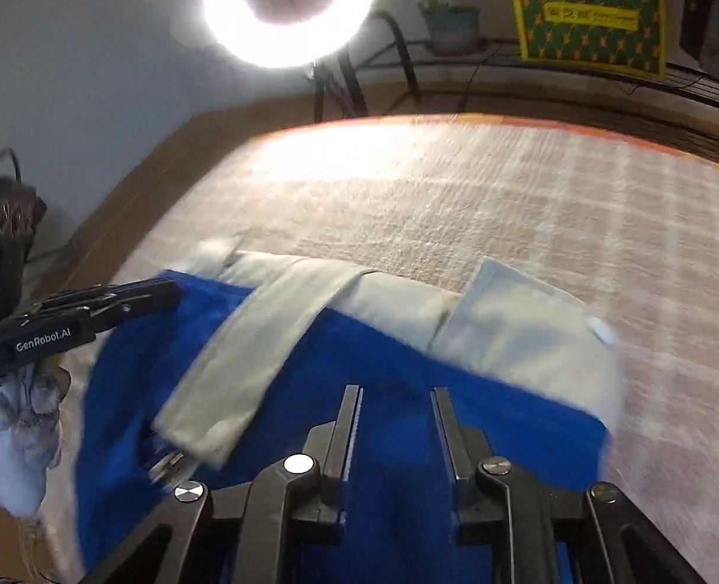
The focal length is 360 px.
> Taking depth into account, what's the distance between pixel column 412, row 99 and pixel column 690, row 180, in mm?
1091 millimetres
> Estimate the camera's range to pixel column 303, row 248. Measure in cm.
29.9 centimetres
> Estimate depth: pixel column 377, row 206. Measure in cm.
30.0 centimetres
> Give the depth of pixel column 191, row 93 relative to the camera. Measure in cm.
218.1 centimetres
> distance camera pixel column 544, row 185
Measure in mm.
252 millimetres
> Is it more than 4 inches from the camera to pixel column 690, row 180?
yes
